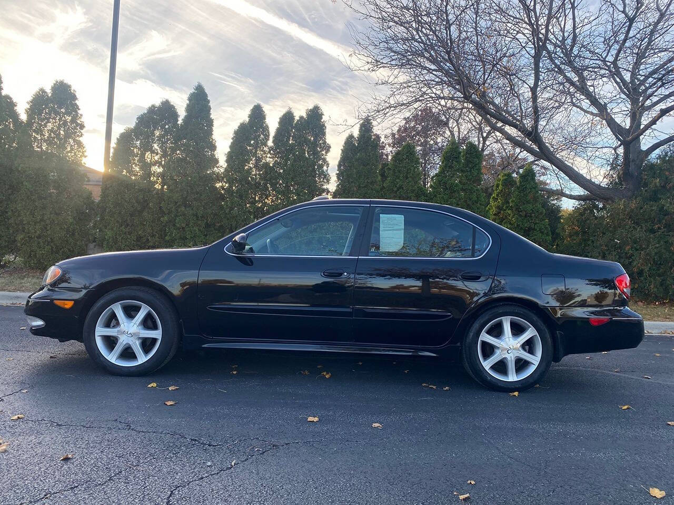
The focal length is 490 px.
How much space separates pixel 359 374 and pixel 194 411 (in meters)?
1.65

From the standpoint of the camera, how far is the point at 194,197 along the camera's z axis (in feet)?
35.7

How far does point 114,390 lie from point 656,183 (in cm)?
1066

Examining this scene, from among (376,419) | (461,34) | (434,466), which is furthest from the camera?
(461,34)

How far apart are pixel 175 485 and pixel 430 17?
10.4 meters

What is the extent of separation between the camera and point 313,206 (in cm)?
449

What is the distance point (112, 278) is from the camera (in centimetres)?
422

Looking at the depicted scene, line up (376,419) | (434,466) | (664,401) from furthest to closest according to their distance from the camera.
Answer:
1. (664,401)
2. (376,419)
3. (434,466)

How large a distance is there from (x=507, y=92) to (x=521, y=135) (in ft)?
7.15

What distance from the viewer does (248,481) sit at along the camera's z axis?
8.32ft

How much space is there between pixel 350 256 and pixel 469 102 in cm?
827

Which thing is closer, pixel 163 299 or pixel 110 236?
pixel 163 299

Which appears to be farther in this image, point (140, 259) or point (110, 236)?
point (110, 236)

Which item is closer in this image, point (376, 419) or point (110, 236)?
point (376, 419)

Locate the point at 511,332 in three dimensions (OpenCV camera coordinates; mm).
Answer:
(1459, 669, 4148)

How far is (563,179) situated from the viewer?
14.3 metres

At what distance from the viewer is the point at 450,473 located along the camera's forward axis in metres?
2.71

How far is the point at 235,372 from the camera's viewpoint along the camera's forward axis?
4.47 m

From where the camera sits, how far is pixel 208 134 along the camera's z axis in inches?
471

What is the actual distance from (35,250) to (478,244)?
10032mm

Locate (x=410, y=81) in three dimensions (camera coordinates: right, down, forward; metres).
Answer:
(1.69, -3.91, 11.31)

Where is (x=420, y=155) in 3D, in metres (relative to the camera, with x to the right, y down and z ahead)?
(4.05, -4.66, 23.88)

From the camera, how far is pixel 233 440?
9.93 ft
